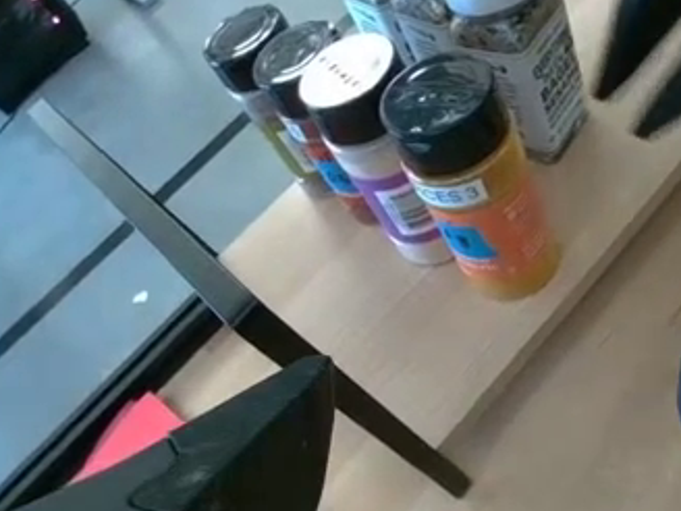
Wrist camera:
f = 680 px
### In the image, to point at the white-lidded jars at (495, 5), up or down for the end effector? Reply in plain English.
Up, toward the white-lidded jars at (495, 5).

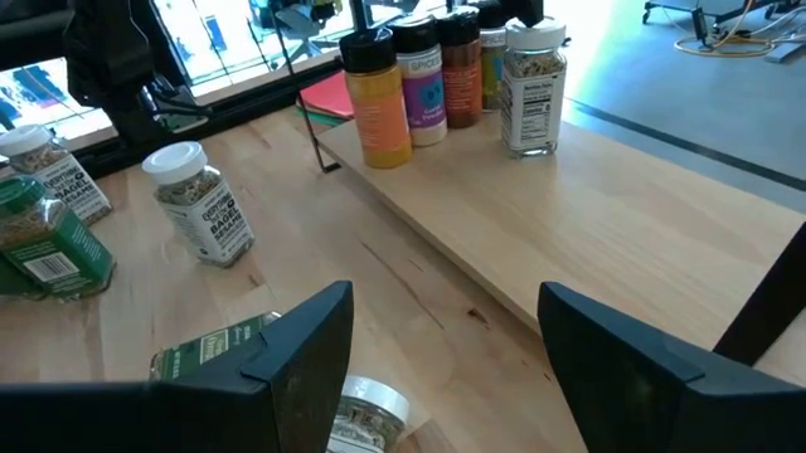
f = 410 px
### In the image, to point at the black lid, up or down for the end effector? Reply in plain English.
Up, toward the black lid.

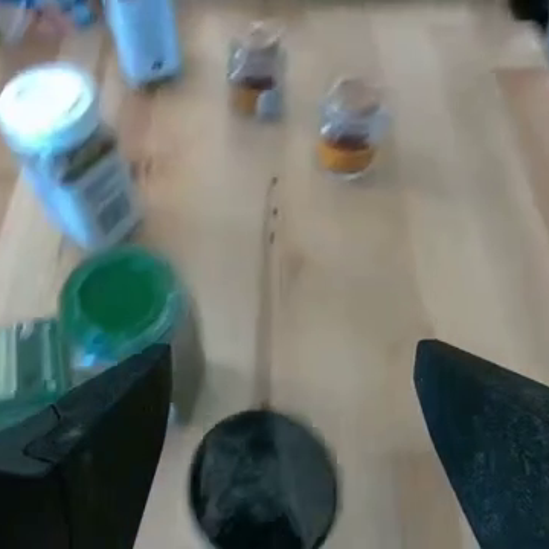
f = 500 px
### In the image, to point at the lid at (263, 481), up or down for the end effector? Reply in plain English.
Down, toward the lid at (263, 481).

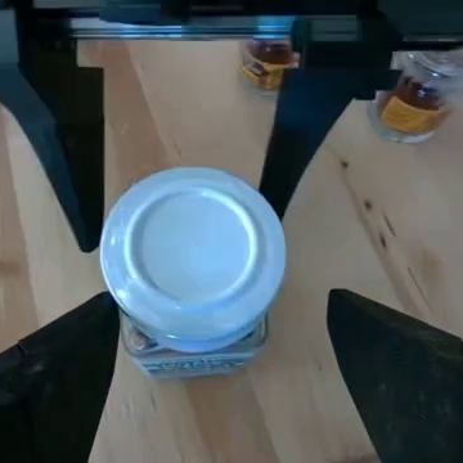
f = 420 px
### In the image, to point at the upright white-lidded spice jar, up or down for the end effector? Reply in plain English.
Up, toward the upright white-lidded spice jar.

